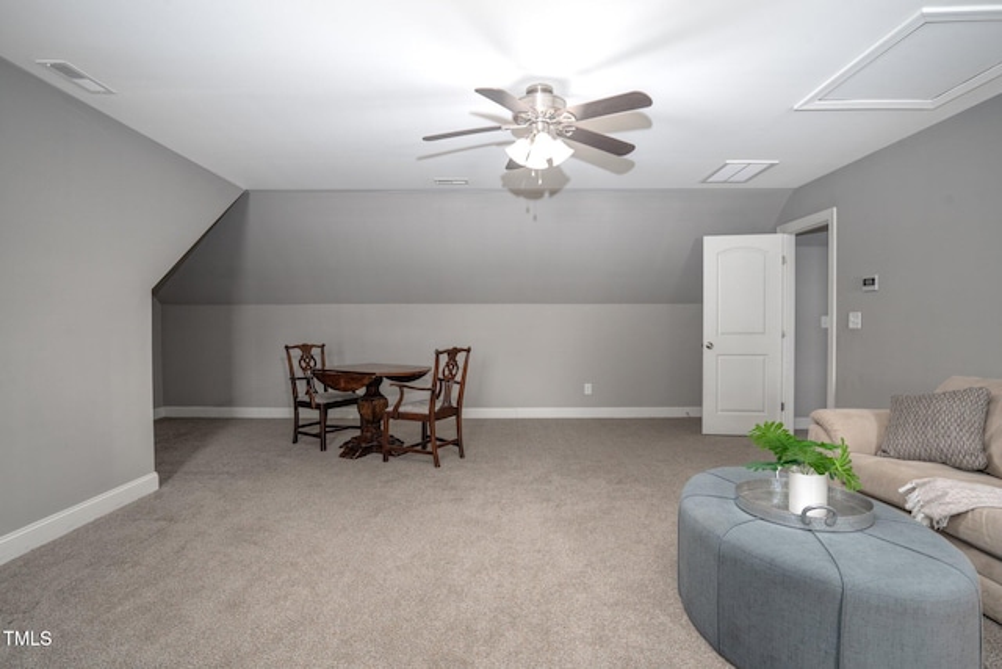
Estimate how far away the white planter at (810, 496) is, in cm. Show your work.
Opposite edges: (810, 473), (810, 517)
Physical size: about 15.4 cm
Size in pixels = 517 - 473 = 44 px
Focal length: about 530 px
Depth = focal length * physical size / size in pixels = 530 * 15.4 / 44 = 185.5 cm
